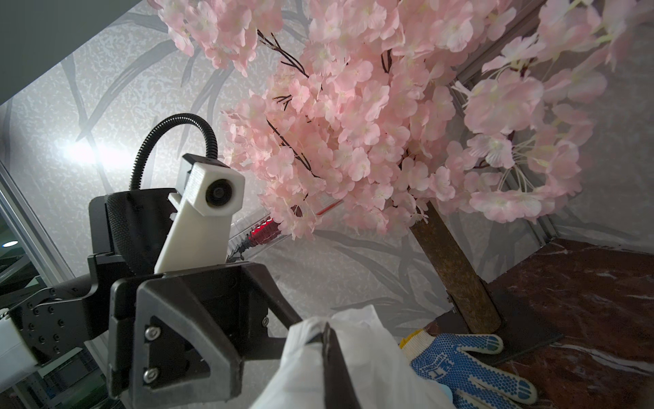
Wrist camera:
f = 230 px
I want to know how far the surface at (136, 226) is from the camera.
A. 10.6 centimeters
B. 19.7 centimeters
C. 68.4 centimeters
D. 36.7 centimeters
B. 19.7 centimeters
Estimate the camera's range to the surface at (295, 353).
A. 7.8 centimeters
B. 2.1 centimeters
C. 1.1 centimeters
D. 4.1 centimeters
A. 7.8 centimeters
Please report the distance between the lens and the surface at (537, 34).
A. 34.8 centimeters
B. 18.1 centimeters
B. 18.1 centimeters
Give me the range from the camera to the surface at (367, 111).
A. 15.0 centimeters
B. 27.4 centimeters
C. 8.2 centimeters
B. 27.4 centimeters
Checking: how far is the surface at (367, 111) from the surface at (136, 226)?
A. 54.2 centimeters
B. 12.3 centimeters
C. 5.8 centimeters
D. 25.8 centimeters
D. 25.8 centimeters
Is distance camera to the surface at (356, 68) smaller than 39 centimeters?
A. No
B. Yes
B. Yes
